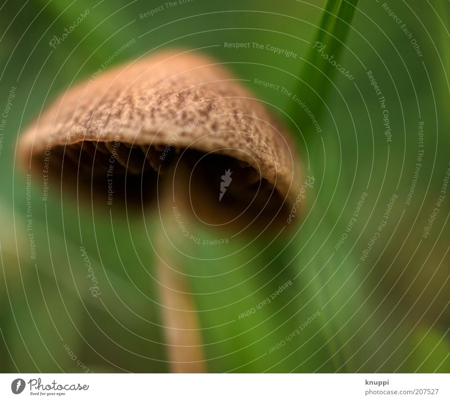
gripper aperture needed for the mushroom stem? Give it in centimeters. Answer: 0.2
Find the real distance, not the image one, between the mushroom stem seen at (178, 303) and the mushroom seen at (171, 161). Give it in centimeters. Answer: 1.0
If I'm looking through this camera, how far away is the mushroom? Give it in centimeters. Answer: 4.5
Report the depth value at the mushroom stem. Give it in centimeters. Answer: 4.6
